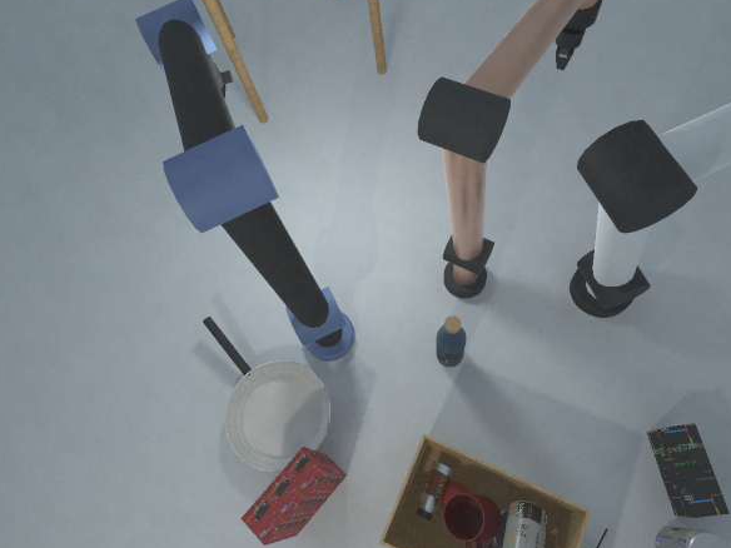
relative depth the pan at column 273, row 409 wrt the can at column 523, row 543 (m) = 0.311
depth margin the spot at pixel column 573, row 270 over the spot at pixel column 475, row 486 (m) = 0.160
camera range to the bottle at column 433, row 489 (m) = 0.962
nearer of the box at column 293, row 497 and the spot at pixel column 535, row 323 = box at column 293, row 497
